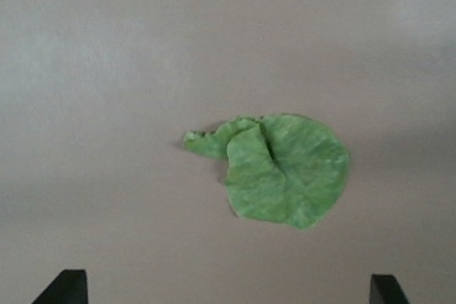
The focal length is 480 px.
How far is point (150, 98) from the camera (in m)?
0.428
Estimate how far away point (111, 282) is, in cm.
44.7
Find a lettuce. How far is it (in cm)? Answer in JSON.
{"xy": [281, 172], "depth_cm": 42.9}
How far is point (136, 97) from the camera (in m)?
0.428
